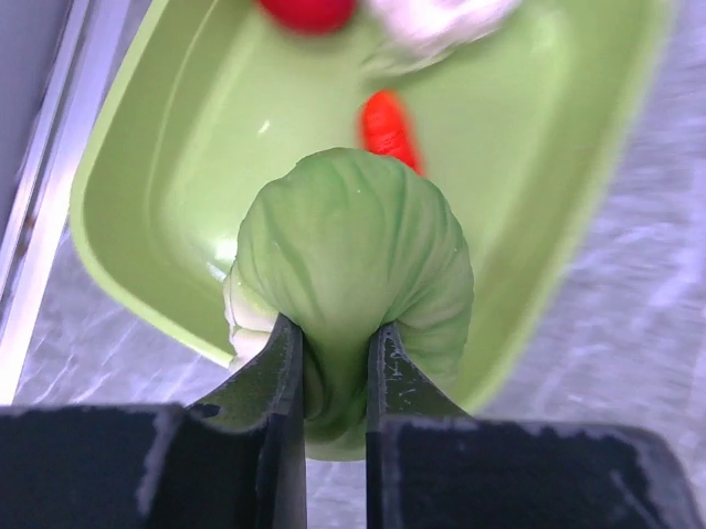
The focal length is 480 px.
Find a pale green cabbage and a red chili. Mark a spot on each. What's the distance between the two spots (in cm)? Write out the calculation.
Pale green cabbage: pixel (350, 264), depth ≈ 12.1 cm
Red chili: pixel (387, 138), depth ≈ 31.9 cm
Difference across the image ≈ 8.8 cm
Depth difference = 31.9 - 12.1 = 19.8 cm
Distance = sqrt(difference across the image^2 + depth difference^2) = sqrt(8.8^2 + 19.8^2) = 21.7 cm
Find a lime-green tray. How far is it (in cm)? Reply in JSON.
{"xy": [236, 96], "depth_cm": 34.8}
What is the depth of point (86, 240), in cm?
26.3
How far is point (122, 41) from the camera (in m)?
0.353
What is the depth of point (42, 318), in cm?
33.9
